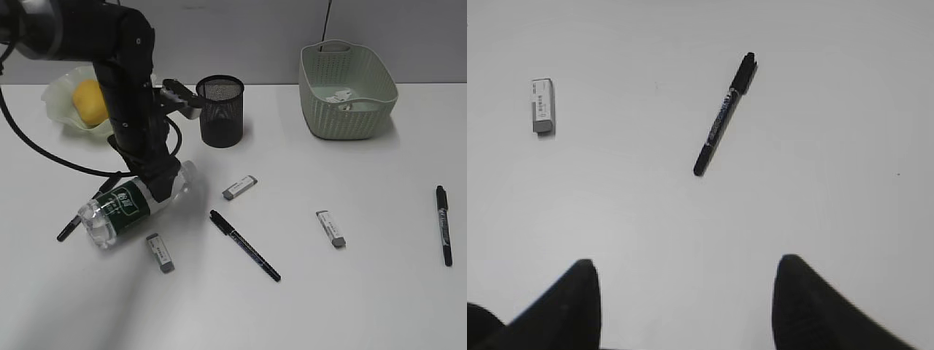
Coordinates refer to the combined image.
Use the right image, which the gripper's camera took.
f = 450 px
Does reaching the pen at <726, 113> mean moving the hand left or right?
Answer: Right
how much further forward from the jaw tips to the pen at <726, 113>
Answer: 283 mm
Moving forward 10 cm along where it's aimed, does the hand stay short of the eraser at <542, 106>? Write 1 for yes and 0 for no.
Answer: 1
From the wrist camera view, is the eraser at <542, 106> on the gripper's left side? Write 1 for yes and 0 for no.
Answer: 1
